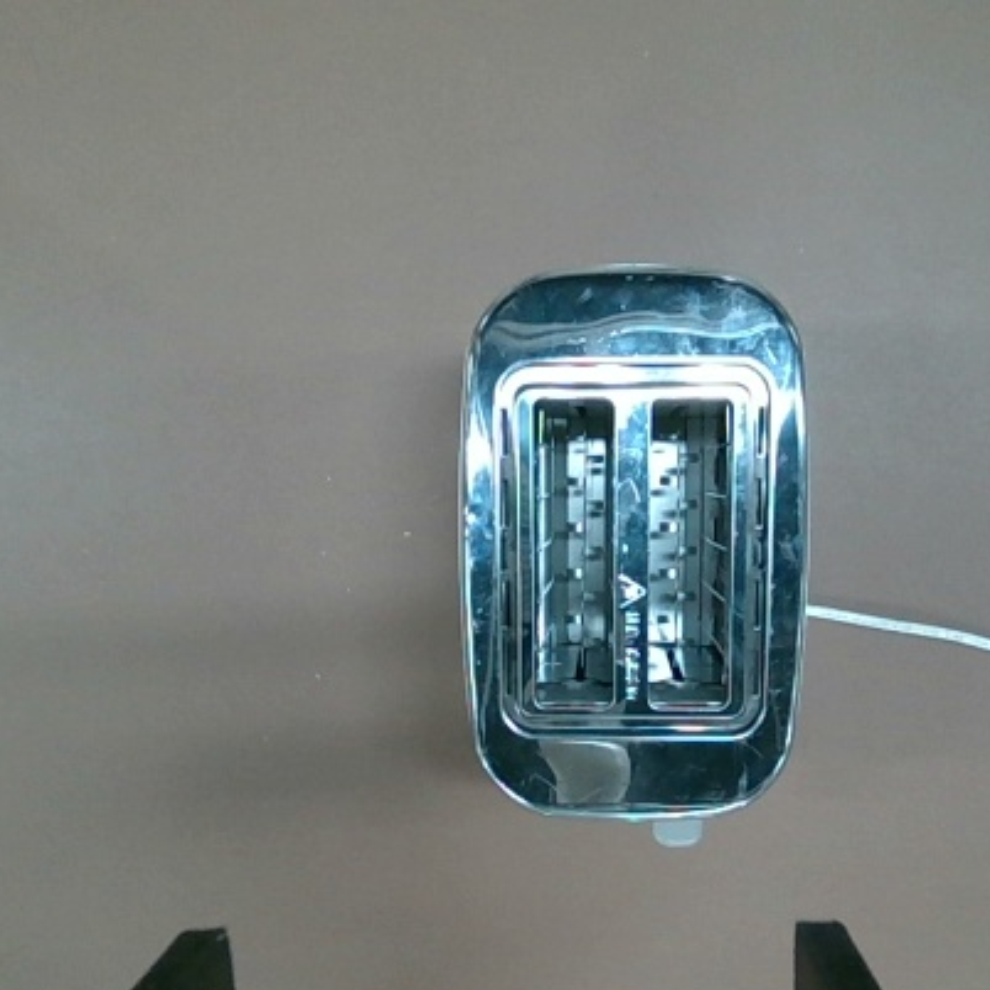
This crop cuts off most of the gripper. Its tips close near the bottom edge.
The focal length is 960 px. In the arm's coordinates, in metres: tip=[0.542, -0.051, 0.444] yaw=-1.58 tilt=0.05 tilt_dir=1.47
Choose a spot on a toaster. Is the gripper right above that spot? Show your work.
Toaster: at (639, 545)
Spot straight below the gripper: (581, 652)
Error right in the picture ≈ 0.027 m
Error up in the picture ≈ 0.051 m
Picture right, in the arm's axes = (cos(yaw), sin(yaw)) = (cos(-1.58), sin(-1.58)) = (-0.009, -1.000)
Picture up, in the arm's axes = (-sin(yaw), cos(yaw)) = (1.000, -0.009)
Move = error right × picture right + error up × picture up = 0.027 × (-0.009, -1.000) + 0.051 × (1.000, -0.009) = (0.051, -0.027) m
Target = tip + move = (0.542, -0.051) + (0.051, -0.027) = (0.593, -0.078) m
Length of the move = √(0.051² + (-0.027)²) = 0.058 m
Lined up (within 0.02 m)? 0.058 ≥ 0.02, so no
